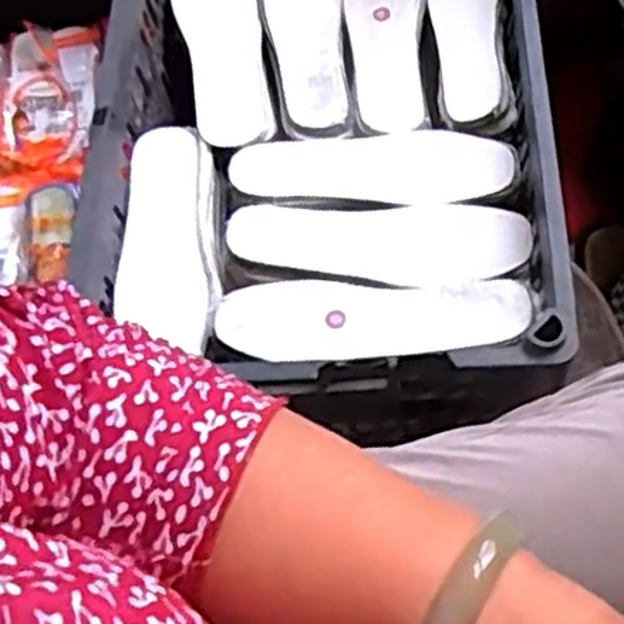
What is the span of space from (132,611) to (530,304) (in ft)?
1.428

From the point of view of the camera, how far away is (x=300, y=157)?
76.4 centimetres

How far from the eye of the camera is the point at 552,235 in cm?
63.9

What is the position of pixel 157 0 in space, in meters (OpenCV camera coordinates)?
(-0.139, -0.285, 0.851)

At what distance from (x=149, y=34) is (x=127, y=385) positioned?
22.43 inches

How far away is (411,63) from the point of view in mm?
787

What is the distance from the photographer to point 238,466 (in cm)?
32.4

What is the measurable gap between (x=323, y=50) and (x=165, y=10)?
0.174 meters

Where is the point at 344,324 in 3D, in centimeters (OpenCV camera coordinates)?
(2.5, 0.8, 66.7)

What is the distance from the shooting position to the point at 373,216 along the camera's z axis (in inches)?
28.63

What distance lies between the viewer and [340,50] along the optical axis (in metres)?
0.806

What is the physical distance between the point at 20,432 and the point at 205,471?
0.061 metres

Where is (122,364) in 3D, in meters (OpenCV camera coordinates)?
(-0.066, 0.018, 0.344)

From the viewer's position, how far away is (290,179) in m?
0.751

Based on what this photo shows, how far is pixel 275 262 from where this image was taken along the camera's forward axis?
713 millimetres

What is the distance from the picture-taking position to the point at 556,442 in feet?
1.368
